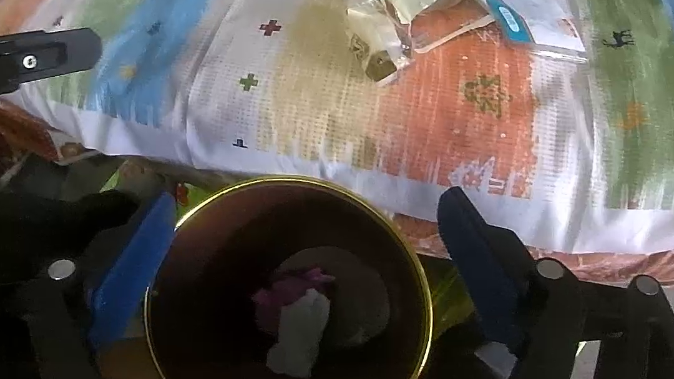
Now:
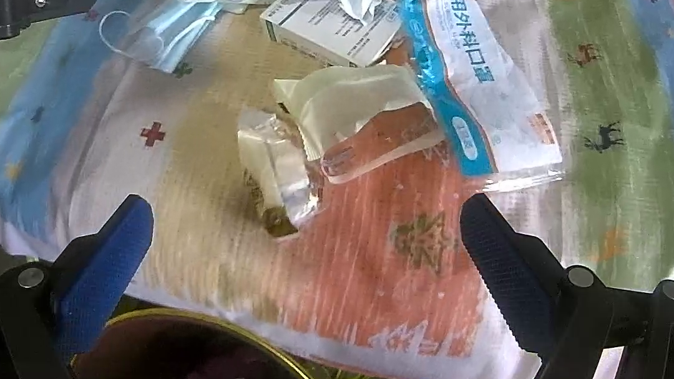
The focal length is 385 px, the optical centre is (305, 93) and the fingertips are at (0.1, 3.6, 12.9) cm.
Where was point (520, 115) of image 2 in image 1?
[549, 18]
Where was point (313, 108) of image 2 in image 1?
out of view
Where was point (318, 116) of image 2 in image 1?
out of view
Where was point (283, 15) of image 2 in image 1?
out of view
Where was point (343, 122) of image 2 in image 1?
out of view
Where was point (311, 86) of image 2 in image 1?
out of view
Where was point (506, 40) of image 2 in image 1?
out of view
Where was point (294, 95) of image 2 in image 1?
out of view
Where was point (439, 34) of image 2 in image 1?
out of view
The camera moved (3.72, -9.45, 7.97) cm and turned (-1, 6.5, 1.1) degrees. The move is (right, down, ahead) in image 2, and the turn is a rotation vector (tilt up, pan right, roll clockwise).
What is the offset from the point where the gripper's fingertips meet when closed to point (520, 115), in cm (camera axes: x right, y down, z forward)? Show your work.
Match in image 1: (549, 18)
Lens distortion: too large to triangulate
Depth by eye ≈ 23.9 cm
Right of the camera ≈ 15.0 cm
Down from the camera ≈ 1.6 cm
Offset = (right, down, depth) − fingertips = (15.0, 1.6, 23.9) − (0.1, 3.6, 12.9) = (14.9, -2.0, 11.0) cm
Is that point where the fingertips would close? no
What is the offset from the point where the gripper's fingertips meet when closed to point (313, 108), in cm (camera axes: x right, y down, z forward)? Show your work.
Match in image 1: out of view, so can't triangulate
Depth by eye ≈ 21.2 cm
Right of the camera = (x − centre x) × depth ÷ focal length = (313 − 305) × 21.2 ÷ 385 = 0.4 cm
Down from the camera = (y − centre y) × depth ÷ focal length = (108 − 93) × 21.2 ÷ 385 = 0.8 cm
Offset = (right, down, depth) − fingertips = (0.4, 0.8, 21.2) − (0.1, 3.6, 12.9) = (0.3, -2.8, 8.3) cm
Is that point where the fingertips would close? no
